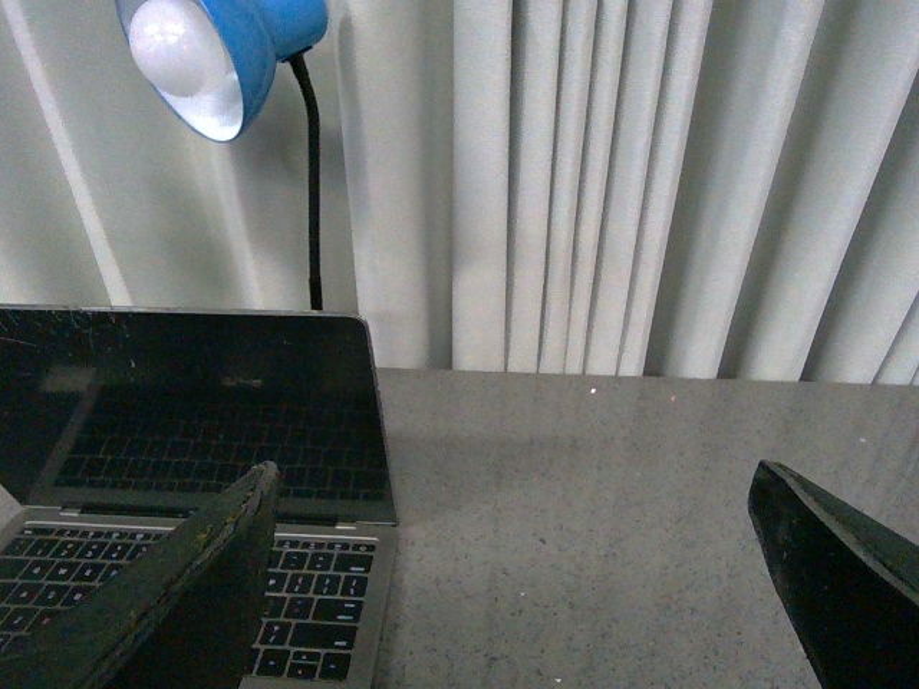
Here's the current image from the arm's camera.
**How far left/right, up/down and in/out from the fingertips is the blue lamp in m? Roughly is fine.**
left by 0.16 / up by 0.05 / forward by 0.32

